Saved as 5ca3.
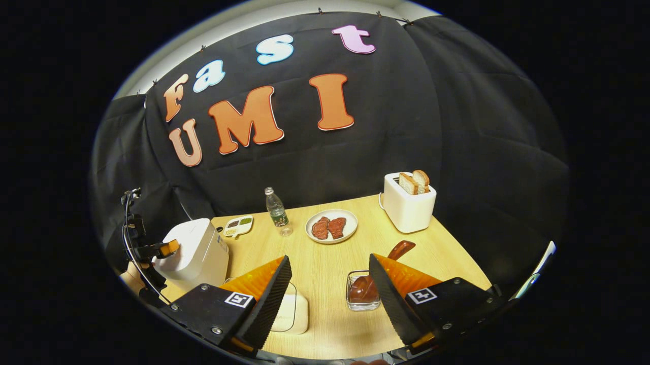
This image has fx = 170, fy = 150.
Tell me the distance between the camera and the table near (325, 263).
0.424 m
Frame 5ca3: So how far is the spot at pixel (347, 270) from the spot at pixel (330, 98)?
0.733 m
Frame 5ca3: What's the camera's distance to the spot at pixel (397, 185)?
0.477 m
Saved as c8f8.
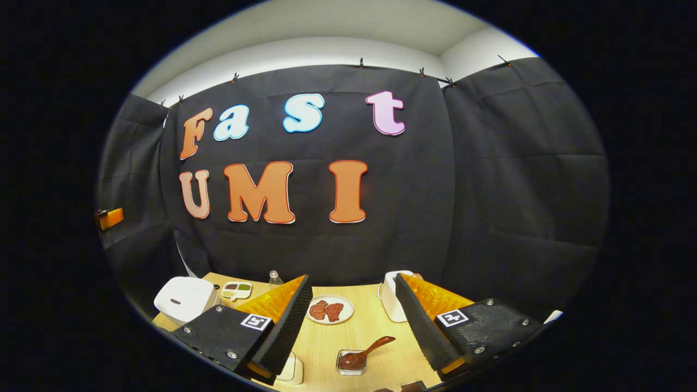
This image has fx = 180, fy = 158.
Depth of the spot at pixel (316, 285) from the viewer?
0.805 m
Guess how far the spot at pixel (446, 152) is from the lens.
0.764 m
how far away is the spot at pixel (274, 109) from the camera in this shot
0.671 m
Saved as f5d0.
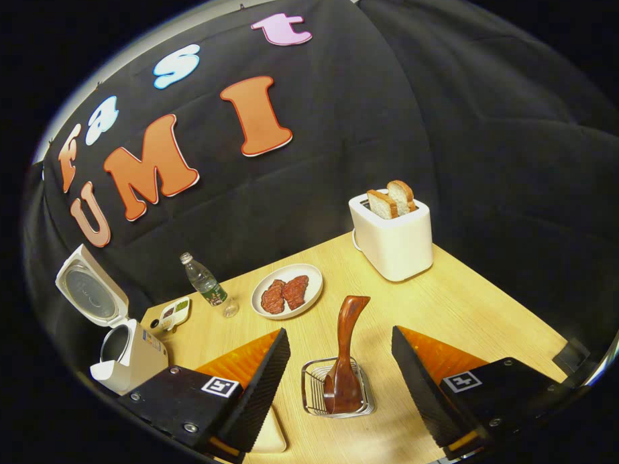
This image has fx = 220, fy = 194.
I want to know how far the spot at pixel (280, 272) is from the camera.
0.597 m
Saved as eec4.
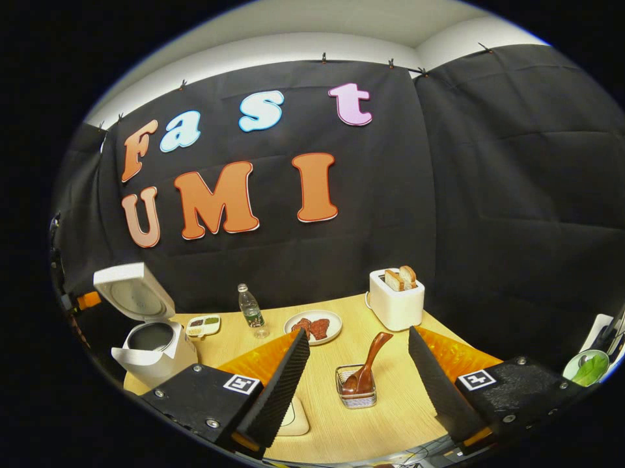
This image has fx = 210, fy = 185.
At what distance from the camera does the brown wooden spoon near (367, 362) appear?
0.301 m
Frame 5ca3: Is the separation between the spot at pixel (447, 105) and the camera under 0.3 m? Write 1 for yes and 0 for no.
0
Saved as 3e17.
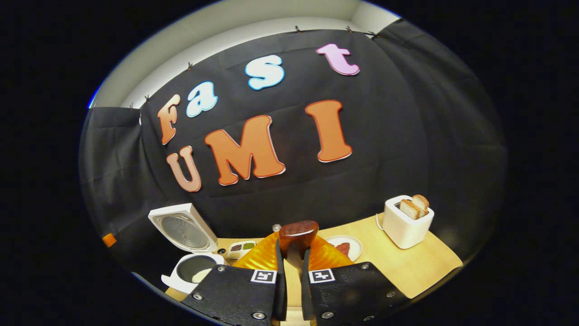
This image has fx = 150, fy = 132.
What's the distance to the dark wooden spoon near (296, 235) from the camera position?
0.086 m
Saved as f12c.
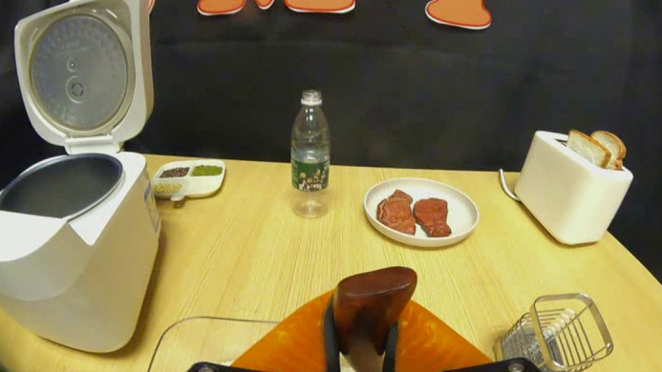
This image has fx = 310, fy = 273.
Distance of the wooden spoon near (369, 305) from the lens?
0.092 m
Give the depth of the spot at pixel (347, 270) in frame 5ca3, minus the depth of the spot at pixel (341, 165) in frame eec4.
-0.409 m
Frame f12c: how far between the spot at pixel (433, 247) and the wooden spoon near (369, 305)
0.370 m
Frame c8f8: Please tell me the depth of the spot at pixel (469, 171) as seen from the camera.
0.684 m
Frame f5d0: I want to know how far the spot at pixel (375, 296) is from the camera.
0.395 m
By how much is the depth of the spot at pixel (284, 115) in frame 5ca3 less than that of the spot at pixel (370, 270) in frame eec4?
0.249 m
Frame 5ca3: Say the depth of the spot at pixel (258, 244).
0.561 m
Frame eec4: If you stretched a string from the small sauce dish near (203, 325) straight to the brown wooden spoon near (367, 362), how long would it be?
0.705 m
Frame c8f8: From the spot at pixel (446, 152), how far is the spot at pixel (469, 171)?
0.167 m
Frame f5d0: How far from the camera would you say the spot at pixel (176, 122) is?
0.496 m
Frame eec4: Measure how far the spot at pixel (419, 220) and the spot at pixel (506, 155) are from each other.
0.523 m
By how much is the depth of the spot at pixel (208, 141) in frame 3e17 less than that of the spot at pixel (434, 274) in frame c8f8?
0.184 m
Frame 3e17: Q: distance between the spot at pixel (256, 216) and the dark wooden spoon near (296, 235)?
0.713 m
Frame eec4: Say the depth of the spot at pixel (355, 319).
0.647 m
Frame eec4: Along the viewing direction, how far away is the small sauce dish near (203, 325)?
0.696 m
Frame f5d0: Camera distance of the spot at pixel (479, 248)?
0.588 m
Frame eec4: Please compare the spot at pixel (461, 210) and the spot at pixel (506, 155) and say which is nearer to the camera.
the spot at pixel (506, 155)
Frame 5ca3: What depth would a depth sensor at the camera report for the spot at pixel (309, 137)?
0.685 m
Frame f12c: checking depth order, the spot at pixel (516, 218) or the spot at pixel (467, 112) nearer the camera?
the spot at pixel (516, 218)
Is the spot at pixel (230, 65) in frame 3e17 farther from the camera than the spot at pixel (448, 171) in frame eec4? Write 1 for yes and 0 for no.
0
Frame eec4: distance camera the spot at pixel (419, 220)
0.850 m
